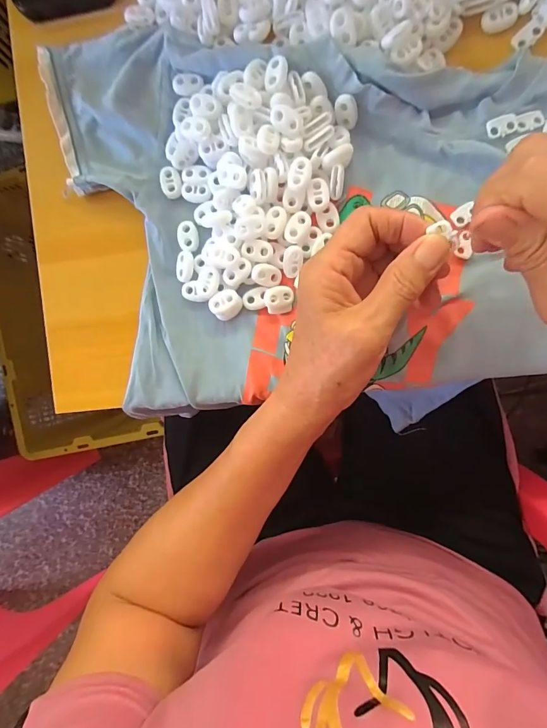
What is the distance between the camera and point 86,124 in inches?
10.94

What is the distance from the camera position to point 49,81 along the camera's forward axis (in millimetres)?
275

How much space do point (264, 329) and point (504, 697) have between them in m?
0.244

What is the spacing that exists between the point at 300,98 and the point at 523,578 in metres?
0.453

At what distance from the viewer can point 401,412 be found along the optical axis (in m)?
0.393

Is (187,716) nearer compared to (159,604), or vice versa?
(187,716)

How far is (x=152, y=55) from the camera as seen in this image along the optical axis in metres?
0.267

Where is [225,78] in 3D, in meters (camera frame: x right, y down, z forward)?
(-0.033, -0.195, 0.250)

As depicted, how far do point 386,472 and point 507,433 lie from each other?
5.05 inches

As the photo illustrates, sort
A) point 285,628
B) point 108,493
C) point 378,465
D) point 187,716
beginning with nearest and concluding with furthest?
1. point 187,716
2. point 285,628
3. point 378,465
4. point 108,493

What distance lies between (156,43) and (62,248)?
0.555 ft

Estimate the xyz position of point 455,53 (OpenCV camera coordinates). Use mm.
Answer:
(127, -216, 255)

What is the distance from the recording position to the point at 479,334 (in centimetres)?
25.3

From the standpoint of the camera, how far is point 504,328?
0.823 ft

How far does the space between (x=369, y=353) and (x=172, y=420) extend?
0.988 feet

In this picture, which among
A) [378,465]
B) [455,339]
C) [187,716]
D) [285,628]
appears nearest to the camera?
[187,716]

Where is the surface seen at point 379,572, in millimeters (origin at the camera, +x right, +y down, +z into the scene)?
(89, 174, 305)

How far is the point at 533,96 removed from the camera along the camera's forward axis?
0.243 m

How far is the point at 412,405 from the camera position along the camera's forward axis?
38.7cm

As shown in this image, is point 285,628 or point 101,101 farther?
point 101,101

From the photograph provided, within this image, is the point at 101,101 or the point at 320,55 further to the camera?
the point at 101,101

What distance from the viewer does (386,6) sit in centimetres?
23.9

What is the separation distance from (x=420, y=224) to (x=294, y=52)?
0.153 metres
